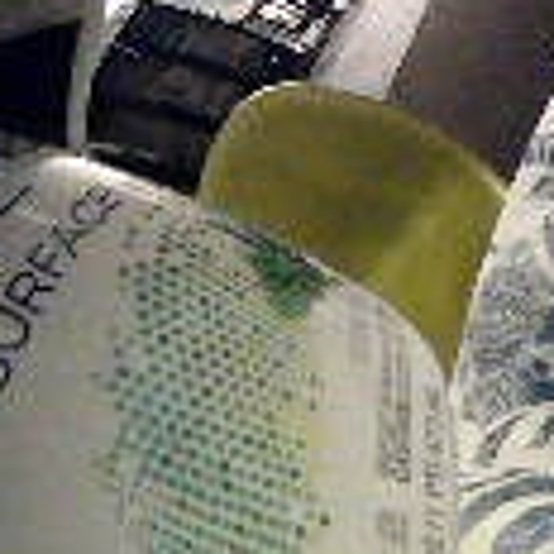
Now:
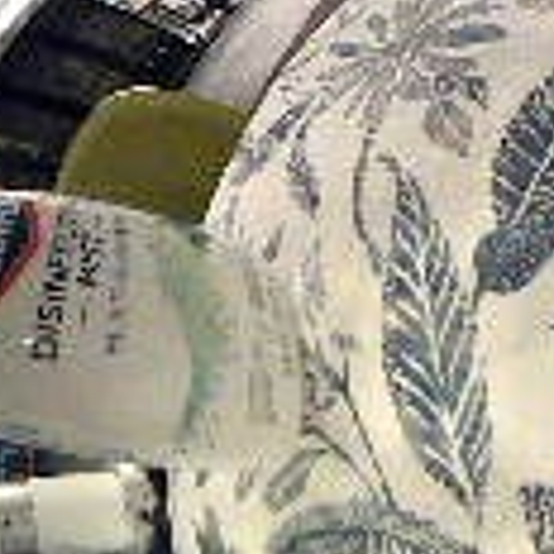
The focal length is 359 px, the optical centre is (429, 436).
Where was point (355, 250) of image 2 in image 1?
out of view
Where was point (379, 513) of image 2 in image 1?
out of view
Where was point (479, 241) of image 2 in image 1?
out of view
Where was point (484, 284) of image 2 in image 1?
out of view
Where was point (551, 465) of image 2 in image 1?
out of view
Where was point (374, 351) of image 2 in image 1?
out of view
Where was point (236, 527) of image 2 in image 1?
out of view
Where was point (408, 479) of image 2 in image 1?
out of view
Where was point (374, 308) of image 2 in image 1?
out of view
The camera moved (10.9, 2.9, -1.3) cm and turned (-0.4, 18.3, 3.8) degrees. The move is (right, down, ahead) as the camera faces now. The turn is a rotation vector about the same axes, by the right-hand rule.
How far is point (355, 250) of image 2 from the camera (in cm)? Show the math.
In image 1: out of view, so can't triangulate
Depth ≈ 12.4 cm
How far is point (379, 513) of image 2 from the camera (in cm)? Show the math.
In image 1: out of view, so can't triangulate
Depth ≈ 12.3 cm
